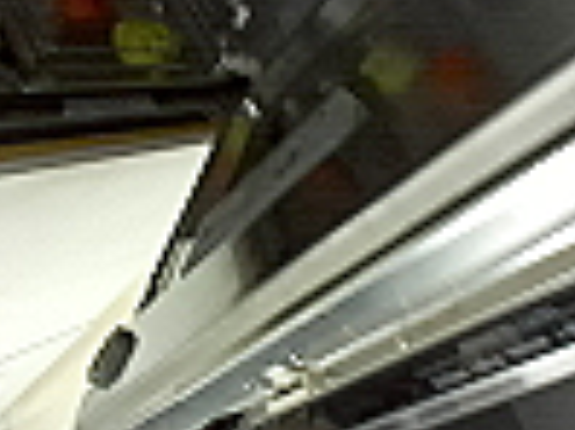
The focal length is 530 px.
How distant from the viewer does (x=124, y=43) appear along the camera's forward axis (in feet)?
2.195

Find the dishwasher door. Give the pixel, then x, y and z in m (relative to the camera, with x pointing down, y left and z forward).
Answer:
[461,229], at (0.005, -0.056, 0.163)

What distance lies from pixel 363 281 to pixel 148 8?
0.632m

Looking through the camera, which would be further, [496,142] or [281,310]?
[281,310]

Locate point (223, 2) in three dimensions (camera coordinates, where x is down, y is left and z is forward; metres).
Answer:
(-0.305, 0.090, 0.761)

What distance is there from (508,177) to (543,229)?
2.0 cm

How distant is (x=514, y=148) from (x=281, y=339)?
11.9 cm

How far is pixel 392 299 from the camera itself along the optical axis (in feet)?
0.610

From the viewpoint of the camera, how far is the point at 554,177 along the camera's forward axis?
0.483 feet

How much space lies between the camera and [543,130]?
14.8 cm

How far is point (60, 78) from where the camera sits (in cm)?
62.7

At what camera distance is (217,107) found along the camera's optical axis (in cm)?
76.1

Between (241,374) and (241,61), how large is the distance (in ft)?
1.976

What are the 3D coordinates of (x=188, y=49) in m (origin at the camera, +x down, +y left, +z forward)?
(-0.229, 0.134, 0.736)

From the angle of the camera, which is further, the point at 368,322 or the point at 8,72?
the point at 8,72

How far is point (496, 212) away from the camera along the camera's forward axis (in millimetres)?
157

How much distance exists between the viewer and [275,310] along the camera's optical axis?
213 millimetres
